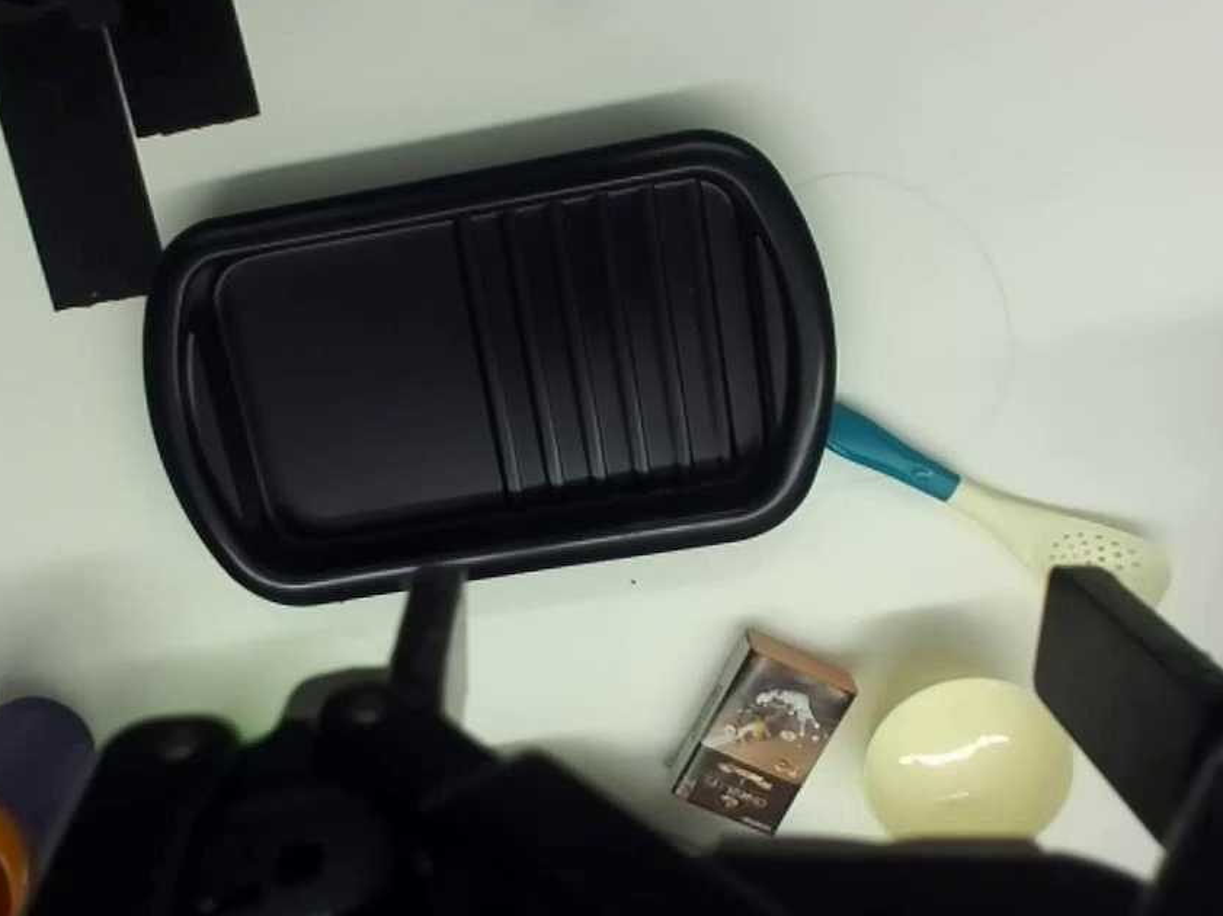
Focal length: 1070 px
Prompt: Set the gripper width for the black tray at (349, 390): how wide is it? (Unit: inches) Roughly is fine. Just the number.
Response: 6

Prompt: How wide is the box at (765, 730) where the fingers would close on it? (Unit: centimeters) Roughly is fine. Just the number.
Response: 5

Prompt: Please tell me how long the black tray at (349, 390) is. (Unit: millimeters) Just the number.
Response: 260

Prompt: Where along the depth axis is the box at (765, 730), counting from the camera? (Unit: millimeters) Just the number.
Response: 437

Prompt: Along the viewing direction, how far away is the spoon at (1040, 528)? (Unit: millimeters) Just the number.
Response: 423

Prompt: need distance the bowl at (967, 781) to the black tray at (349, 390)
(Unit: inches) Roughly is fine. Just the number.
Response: 12

